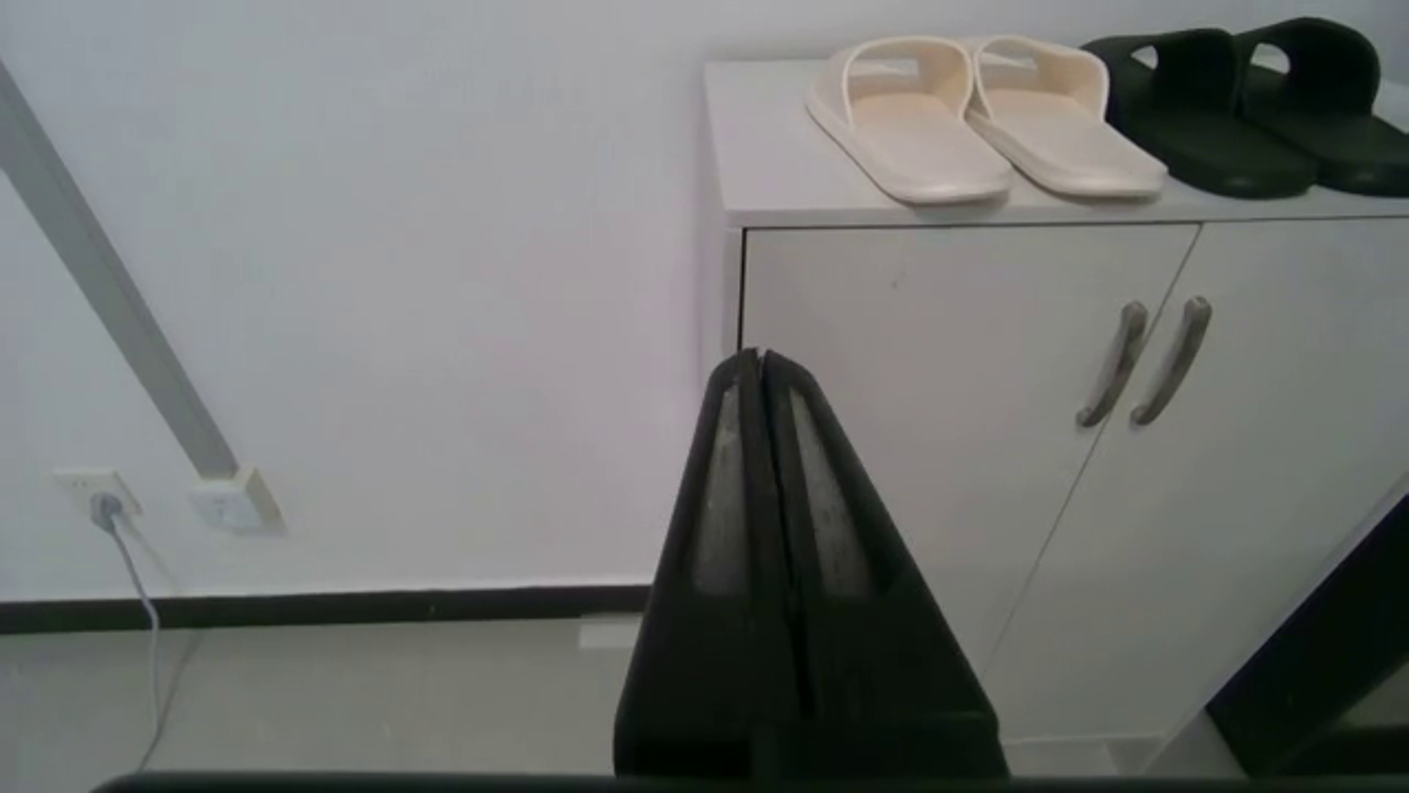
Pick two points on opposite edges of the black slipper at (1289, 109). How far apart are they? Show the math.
Actual span ≈ 8.5 cm
Opposite edges: (1240, 113), (1372, 105)
Span in the image = √((1372 - 1240)² + (113 - 105)²) = 132 px
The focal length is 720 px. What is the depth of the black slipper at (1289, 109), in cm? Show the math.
Depth = focal length · actual span / span in the image = 720 · 8.5 / 132 = 46.4 cm
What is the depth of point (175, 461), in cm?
86.7
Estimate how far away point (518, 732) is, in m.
0.98
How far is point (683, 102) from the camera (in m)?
0.64
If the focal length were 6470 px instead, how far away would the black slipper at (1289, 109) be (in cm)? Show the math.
Depth = focal length · actual span / span in the image = 6470 · 8.5 / 132 = 416.6 cm
